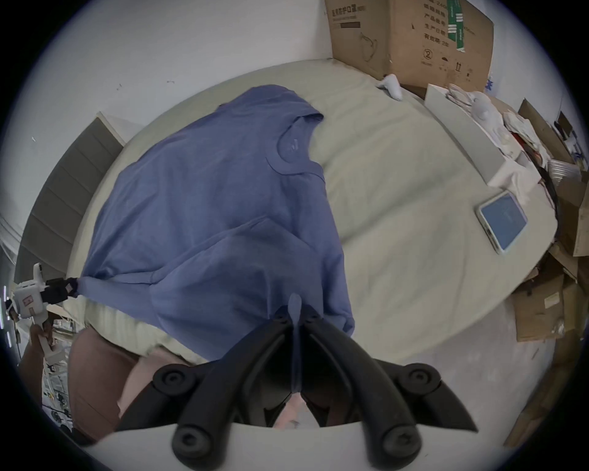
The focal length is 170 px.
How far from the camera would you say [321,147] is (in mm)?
231

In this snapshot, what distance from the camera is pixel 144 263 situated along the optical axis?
19.3cm

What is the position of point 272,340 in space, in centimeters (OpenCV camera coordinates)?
(-1.0, 4.8, 7.0)

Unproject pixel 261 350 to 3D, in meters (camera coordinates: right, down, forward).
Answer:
(-0.014, 0.048, 0.063)

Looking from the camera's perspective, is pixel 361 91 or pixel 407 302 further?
pixel 361 91

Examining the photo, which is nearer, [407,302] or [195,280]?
[407,302]

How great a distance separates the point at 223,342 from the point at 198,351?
3.8 centimetres

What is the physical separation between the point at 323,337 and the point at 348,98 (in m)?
0.436

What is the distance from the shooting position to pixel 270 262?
0.495 ft

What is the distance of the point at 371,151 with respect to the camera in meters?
0.215

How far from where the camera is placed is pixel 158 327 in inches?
5.95

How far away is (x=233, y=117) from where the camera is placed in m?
0.307

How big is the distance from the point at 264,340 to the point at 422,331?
15.2 centimetres

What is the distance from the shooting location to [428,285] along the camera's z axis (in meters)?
0.135

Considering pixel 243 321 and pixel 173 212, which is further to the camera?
pixel 173 212

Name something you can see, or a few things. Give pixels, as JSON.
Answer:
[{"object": "phone", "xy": [502, 220]}]

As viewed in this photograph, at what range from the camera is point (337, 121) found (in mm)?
258

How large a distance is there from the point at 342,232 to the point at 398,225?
0.210ft
